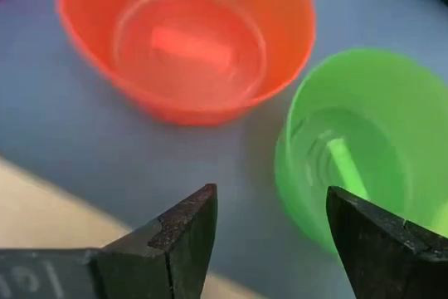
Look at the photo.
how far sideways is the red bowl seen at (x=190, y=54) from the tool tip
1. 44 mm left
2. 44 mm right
1.
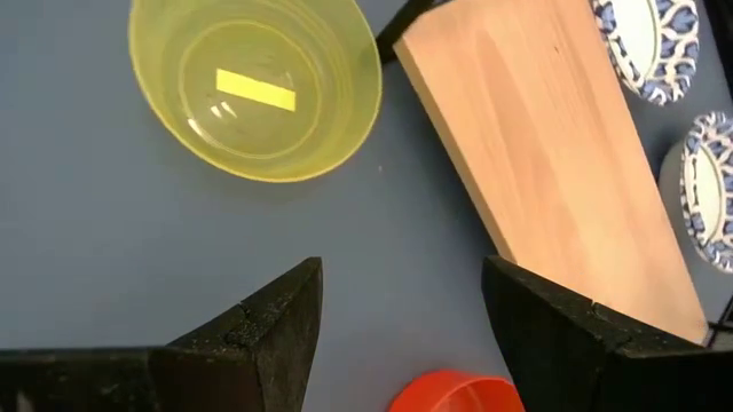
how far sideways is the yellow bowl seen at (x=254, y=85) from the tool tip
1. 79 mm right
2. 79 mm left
2.
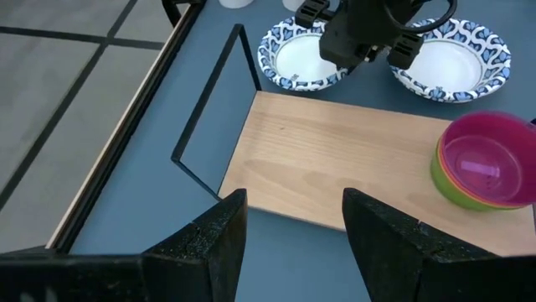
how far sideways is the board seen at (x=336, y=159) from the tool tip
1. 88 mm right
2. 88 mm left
1.
